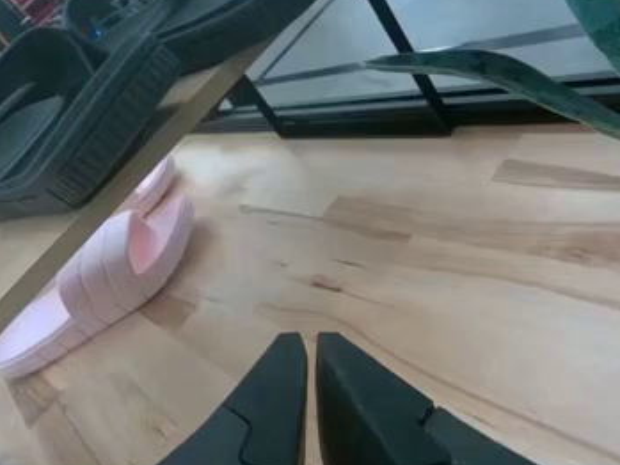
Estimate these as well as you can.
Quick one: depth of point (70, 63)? Approximately 34.2 centimetres.
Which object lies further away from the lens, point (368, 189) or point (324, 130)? Point (324, 130).
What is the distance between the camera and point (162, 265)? Approximately 48.7 centimetres.
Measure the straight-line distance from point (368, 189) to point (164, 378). Approximately 20.1 centimetres.
